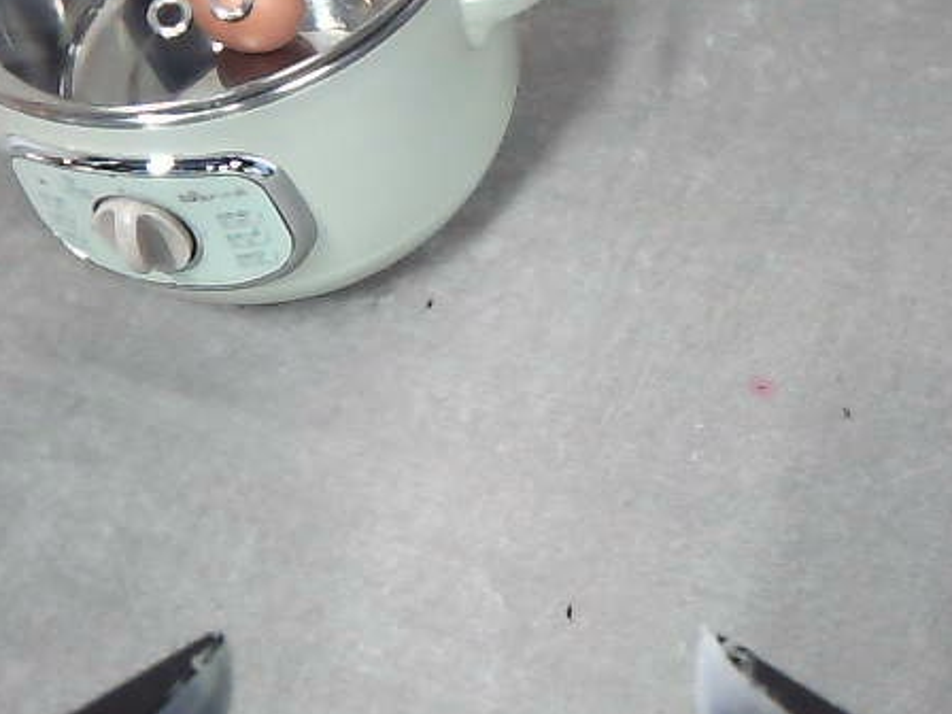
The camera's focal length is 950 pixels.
Question: Suppose the lid gets bumped leftward in the photo. Does that move it toward the centre?
a: no
b: yes
Answer: a

Question: If the box drawn around the lid is expanded until it covers the egg at (249, 7) too, which vertical edge of the box stays where it was, the right or left one?
a: left
b: right
Answer: a

Question: Gust hitting the egg at (249, 7) on its outward-facing side: would it move right or left in the photo?
a: left
b: right
Answer: b

